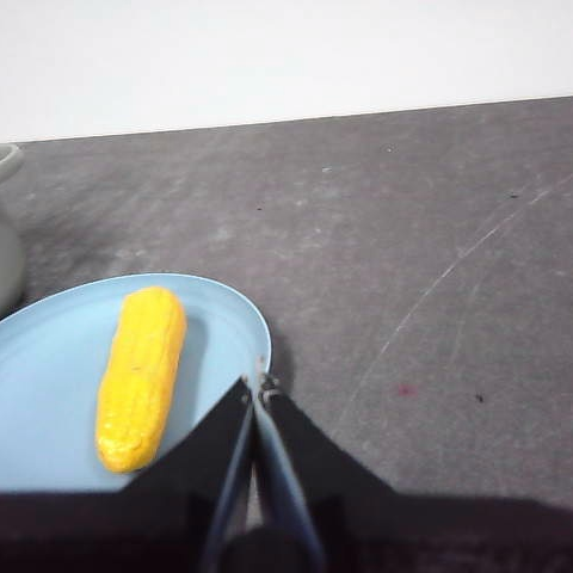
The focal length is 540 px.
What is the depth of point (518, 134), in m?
0.581
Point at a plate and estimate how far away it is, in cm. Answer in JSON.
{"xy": [2, 423], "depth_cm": 30.4}
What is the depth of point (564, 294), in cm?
34.2
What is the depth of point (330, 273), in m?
0.400
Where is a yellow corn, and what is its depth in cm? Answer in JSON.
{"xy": [135, 393], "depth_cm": 26.7}
